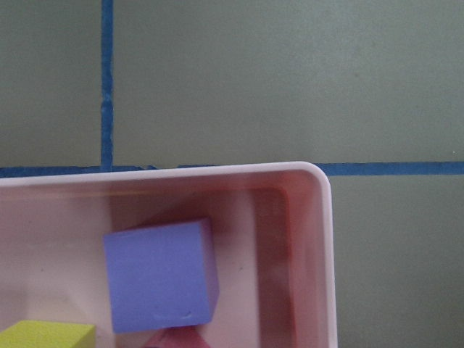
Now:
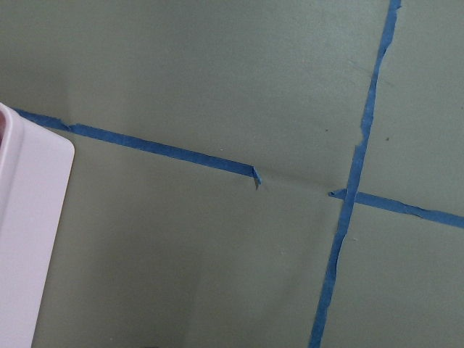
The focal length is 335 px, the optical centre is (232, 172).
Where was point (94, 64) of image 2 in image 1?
[279, 92]
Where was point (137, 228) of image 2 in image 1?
[382, 264]
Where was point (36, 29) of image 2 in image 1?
[202, 70]
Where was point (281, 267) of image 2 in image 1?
out of view
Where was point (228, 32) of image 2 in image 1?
[421, 19]
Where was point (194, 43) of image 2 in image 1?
[386, 40]
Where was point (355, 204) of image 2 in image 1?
out of view
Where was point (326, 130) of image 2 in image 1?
out of view
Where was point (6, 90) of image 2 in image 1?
[188, 147]
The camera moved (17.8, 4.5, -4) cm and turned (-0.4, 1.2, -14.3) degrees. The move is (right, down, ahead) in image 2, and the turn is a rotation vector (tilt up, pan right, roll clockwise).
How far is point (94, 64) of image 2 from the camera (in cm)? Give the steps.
Same point in image 1: (279, 92)
Lens distortion: small
Corrected for the turn = (279, 92) rotated by (0.4, -1.2, 14.3) degrees = (291, 103)
Disparity in x = 291 - 94 = 197 px
Pixels from centre = 291 - 232 = 59 px
Depth = (focal length * move right - pixels from centre * move ahead) / disparity = (335 * 17.8 - 59 * (-4)) / 197 = (5963 - (-236)) / 197 = 6199 / 197 = 31.5 cm
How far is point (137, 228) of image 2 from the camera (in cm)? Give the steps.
Same point in image 1: (382, 264)
Lens distortion: small
Corrected for the turn = (382, 264) rotated by (0.4, -1.2, 14.3) degrees = (347, 294)
Disparity in x = 347 - 137 = 210 px
Pixels from centre = 347 - 232 = 115 px
Depth = (focal length * move right - pixels from centre * move ahead) / disparity = (335 * 17.8 - 115 * (-4)) / 210 = (5963 - (-460)) / 210 = 6423 / 210 = 30.6 cm
